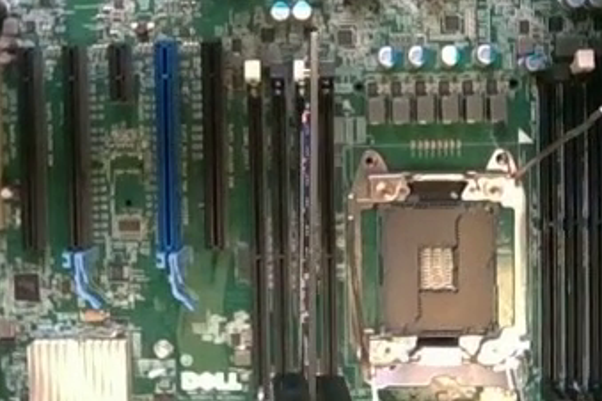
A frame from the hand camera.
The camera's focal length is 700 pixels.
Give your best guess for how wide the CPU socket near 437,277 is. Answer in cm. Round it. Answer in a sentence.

The breadth of the CPU socket near 437,277 is about 8 cm.

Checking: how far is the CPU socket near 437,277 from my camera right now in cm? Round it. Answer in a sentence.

In this image, the depth of the CPU socket near 437,277 is roughly 30 cm.

